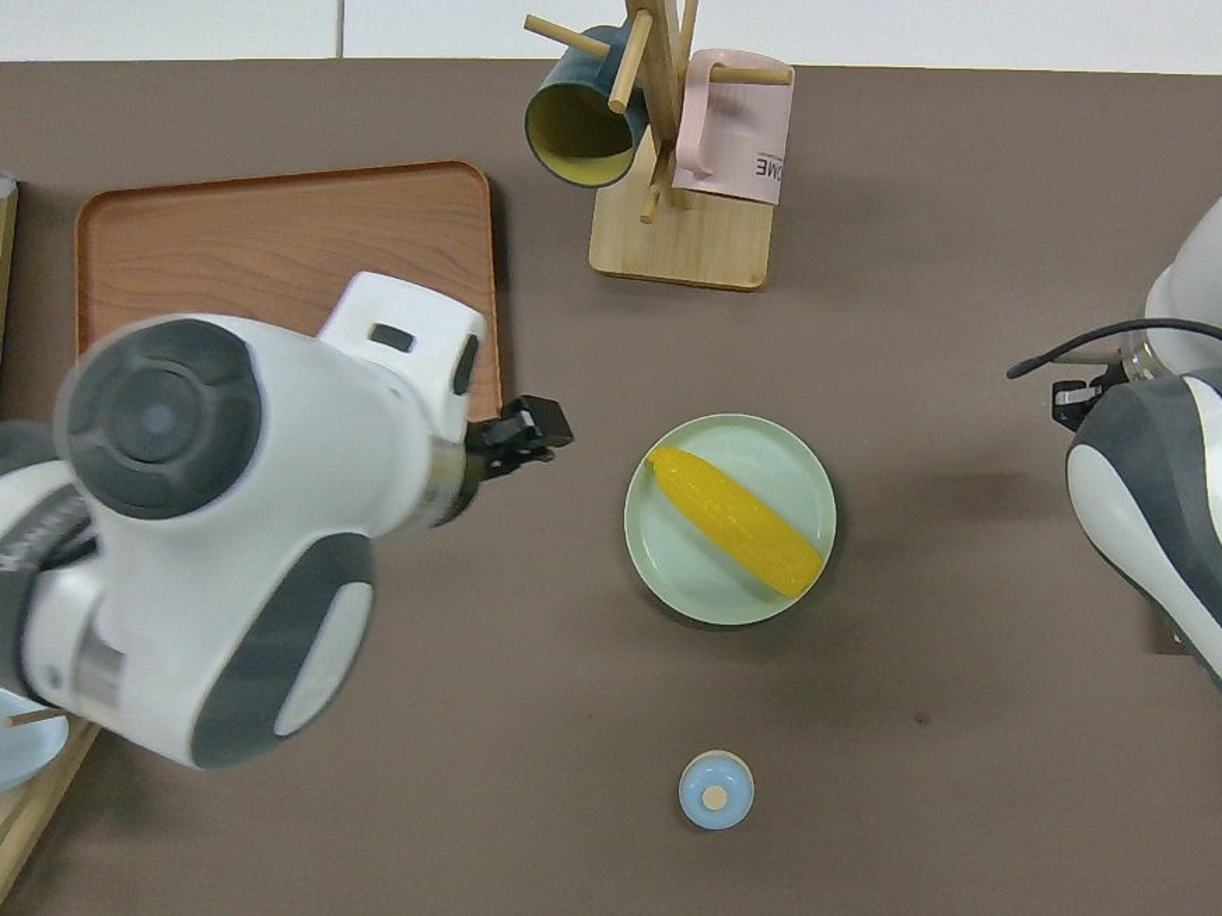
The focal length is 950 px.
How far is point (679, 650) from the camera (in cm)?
84.2
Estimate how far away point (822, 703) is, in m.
0.839
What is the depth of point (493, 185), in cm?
87.7
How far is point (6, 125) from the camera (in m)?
0.885
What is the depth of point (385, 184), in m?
0.875
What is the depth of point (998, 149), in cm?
88.3
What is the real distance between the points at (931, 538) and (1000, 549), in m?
0.061
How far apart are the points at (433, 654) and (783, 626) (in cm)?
31.0
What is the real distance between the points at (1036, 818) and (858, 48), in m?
0.716
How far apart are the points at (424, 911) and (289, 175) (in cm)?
66.8
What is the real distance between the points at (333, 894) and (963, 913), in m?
0.539
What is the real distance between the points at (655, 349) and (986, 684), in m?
0.420
